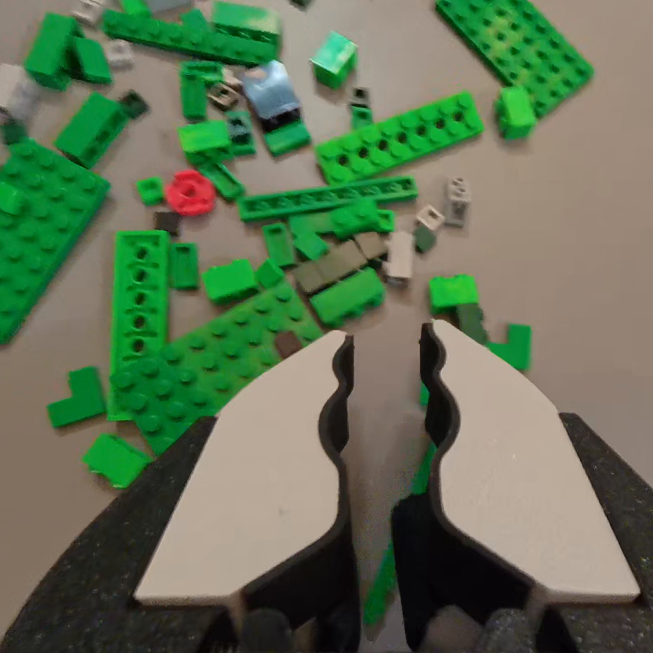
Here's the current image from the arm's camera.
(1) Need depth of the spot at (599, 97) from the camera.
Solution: 0.187 metres
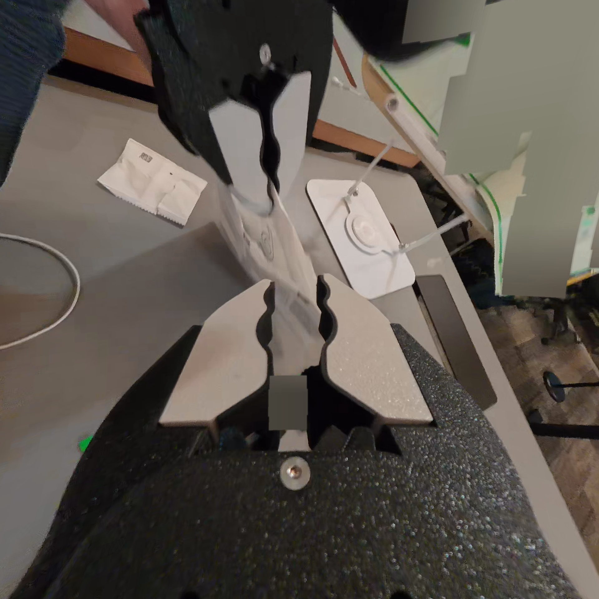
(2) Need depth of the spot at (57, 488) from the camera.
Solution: 0.177 metres
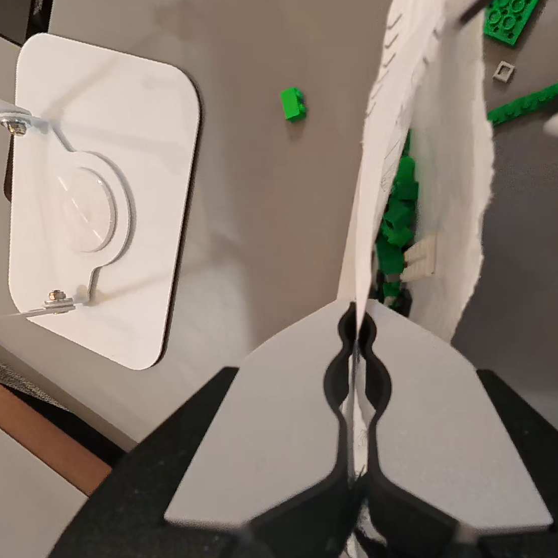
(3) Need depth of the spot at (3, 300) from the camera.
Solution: 0.428 metres
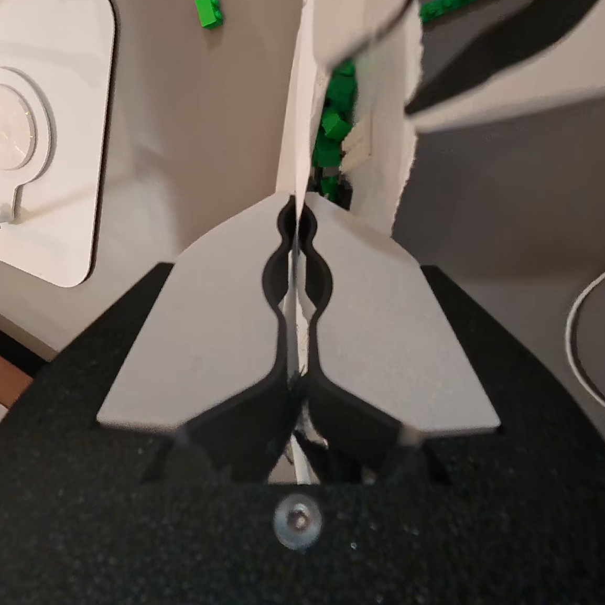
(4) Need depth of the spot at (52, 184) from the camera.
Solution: 0.304 metres
